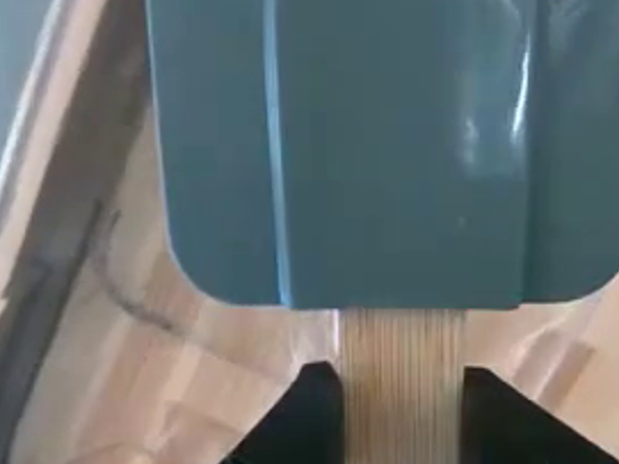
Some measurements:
**Question:** How far away from the viewer does the grey spatula at x=400, y=69 sit?
[1] 9cm [2] 4cm
**Answer:** 1

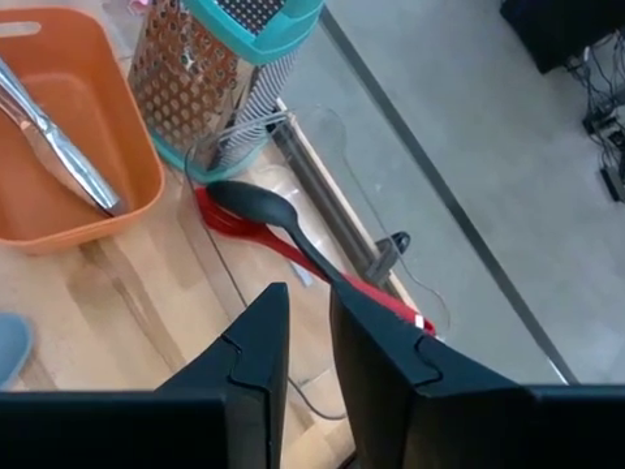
**Question:** How far away from the viewer does the spot at x=539, y=216 sit?
[1] 206cm [2] 132cm
**Answer:** 1

